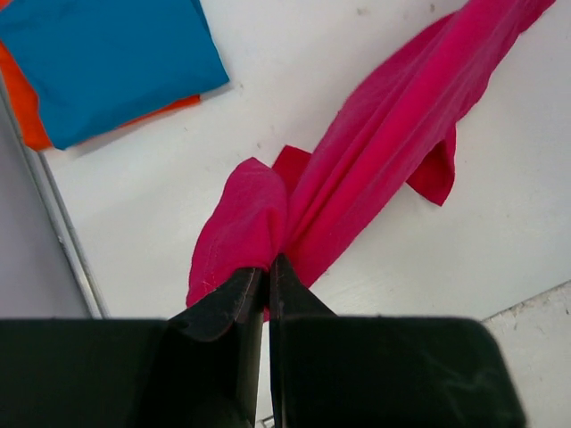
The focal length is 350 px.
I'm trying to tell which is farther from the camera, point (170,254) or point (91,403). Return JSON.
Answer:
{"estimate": "point (170,254)"}
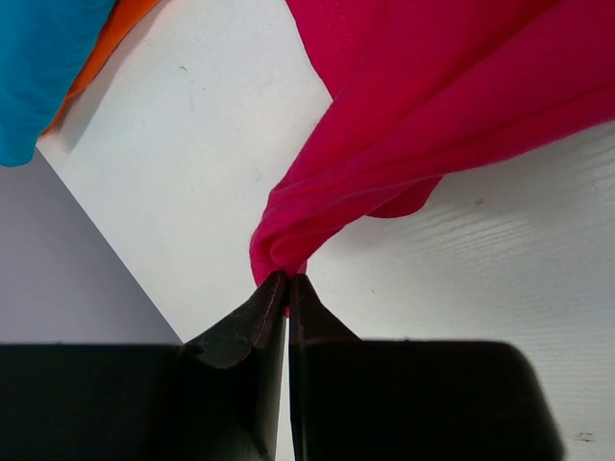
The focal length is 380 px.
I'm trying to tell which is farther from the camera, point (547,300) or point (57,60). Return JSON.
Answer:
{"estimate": "point (57,60)"}
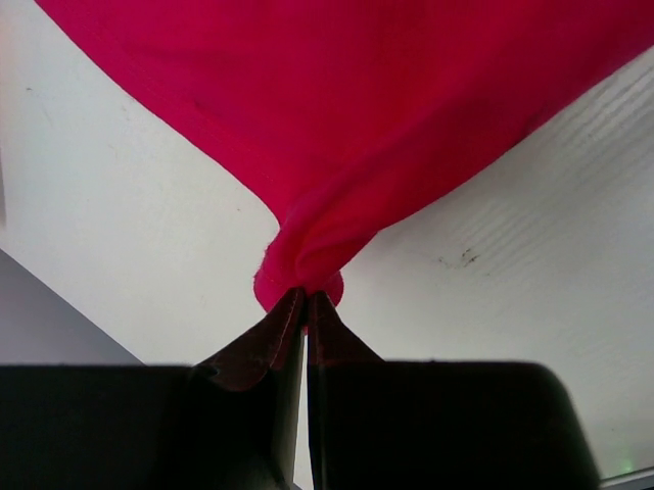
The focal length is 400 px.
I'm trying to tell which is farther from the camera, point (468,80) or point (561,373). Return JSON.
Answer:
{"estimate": "point (561,373)"}
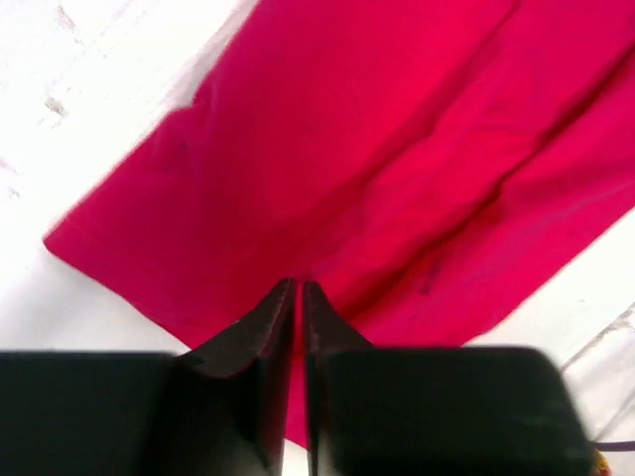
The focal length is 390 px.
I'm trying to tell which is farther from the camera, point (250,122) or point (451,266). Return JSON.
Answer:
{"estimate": "point (451,266)"}
